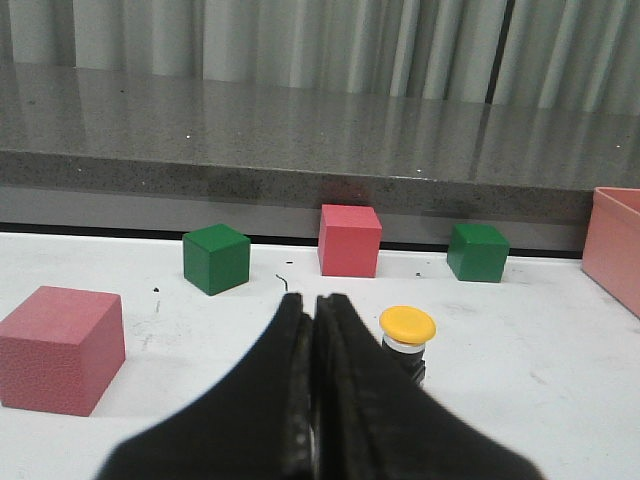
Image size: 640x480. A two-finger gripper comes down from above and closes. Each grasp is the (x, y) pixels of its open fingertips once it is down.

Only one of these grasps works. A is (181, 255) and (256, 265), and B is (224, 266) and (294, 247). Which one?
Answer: A

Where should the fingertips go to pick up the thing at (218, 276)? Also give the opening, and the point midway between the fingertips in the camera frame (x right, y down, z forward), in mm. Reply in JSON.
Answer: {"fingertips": [[177, 277], [254, 254]], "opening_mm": 88, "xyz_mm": [-103, 48, 493]}

